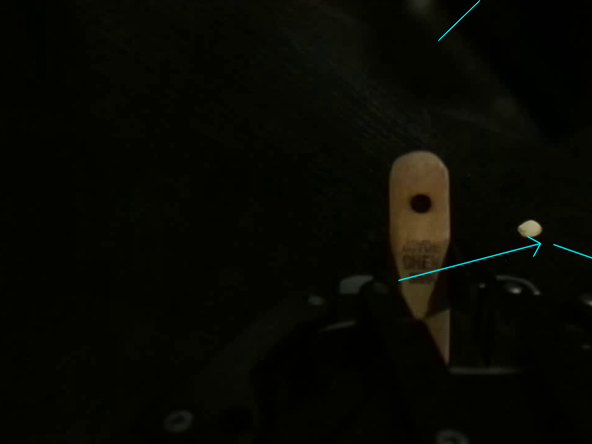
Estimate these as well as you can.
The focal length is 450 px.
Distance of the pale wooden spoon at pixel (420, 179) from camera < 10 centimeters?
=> no
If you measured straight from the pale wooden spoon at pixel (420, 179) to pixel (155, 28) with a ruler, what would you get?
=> approx. 15.0 centimeters
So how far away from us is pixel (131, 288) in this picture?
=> approx. 26.2 centimeters
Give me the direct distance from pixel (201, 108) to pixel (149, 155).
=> approx. 3.7 centimeters
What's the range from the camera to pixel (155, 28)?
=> approx. 22.0 centimeters
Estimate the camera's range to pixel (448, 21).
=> approx. 24.1 centimeters
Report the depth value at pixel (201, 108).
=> approx. 23.6 centimeters
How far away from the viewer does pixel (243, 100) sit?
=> approx. 23.8 centimeters
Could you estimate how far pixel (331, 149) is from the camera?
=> approx. 25.5 centimeters
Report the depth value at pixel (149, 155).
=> approx. 24.0 centimeters
